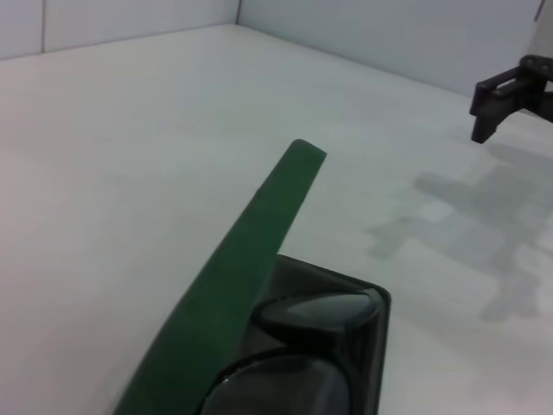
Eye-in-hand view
* **closer to viewer the surface at (375,142) vs the surface at (329,248):** the surface at (329,248)
* **measured depth of the surface at (41,57):** 536 mm
* **dist the surface at (471,58) to the surface at (19,339):** 695 mm
* **the surface at (125,22)–the surface at (329,248) distance:** 412 mm
* **the surface at (125,22) camera range:** 640 mm
